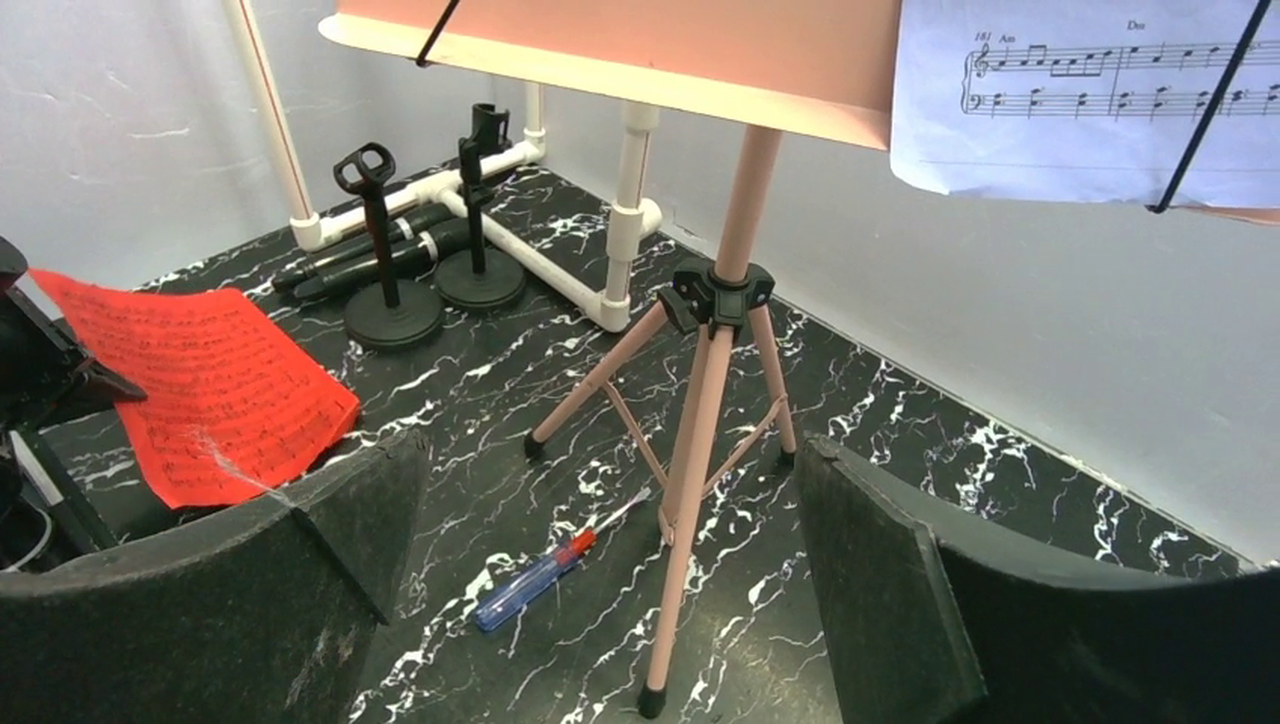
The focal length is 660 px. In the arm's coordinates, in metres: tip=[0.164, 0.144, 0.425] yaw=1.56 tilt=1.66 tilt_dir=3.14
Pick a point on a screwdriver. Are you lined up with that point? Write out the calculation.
Screwdriver: at (544, 573)
Where the gripper would land if lowered vertically: below the image
Gap right in the image: about -0.040 m
Gap up in the image: about 0.179 m
Image right, in the arm's axes = (cos(yaw), sin(yaw)) = (cos(1.56), sin(1.56)) = (0.011, 1.000)
Image up, in the arm's axes = (-sin(yaw), cos(yaw)) = (-1.000, 0.011)
Move = gap right * image right + gap up * image up = -0.040 * (0.011, 1.000) + 0.179 * (-1.000, 0.011) = (-0.179, -0.038) m
Goal = tip + move = (0.164, 0.144) + (-0.179, -0.038) = (-0.015, 0.106) m
Length of the move = sqrt((-0.179)^2 + (-0.038)^2) = 0.183 m
Lined up (within 0.02 m)? 0.183 >= 0.02, so no
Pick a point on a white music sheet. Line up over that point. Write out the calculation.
White music sheet: at (1087, 107)
Where the gripper would land if lowered vertically: below the image
Gap right in the image: about 0.162 m
Gap up in the image: about 0.127 m
Image right, in the arm's axes = (cos(yaw), sin(yaw)) = (cos(1.56), sin(1.56)) = (0.011, 1.000)
Image up, in the arm's axes = (-sin(yaw), cos(yaw)) = (-1.000, 0.011)
Move = gap right * image right + gap up * image up = 0.162 * (0.011, 1.000) + 0.127 * (-1.000, 0.011) = (-0.125, 0.163) m
Goal = tip + move = (0.164, 0.144) + (-0.125, 0.163) = (0.039, 0.307) m
Length of the move = sqrt((-0.125)^2 + 0.163^2) = 0.205 m
Lined up already (within 0.02 m)? 0.205 >= 0.02, so no
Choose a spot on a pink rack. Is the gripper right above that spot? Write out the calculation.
Pink rack: at (680, 47)
Where the gripper would land if lowered vertically: below the image
Gap right in the image: about 0.024 m
Gap up in the image: about 0.185 m
Image right, in the arm's axes = (cos(yaw), sin(yaw)) = (cos(1.56), sin(1.56)) = (0.011, 1.000)
Image up, in the arm's axes = (-sin(yaw), cos(yaw)) = (-1.000, 0.011)
Move = gap right * image right + gap up * image up = 0.024 * (0.011, 1.000) + 0.185 * (-1.000, 0.011) = (-0.185, 0.026) m
Goal = tip + move = (0.164, 0.144) + (-0.185, 0.026) = (-0.021, 0.170) m
Length of the move = sqrt((-0.185)^2 + 0.026^2) = 0.187 m
Lined up (within 0.02 m)? 0.187 >= 0.02, so no
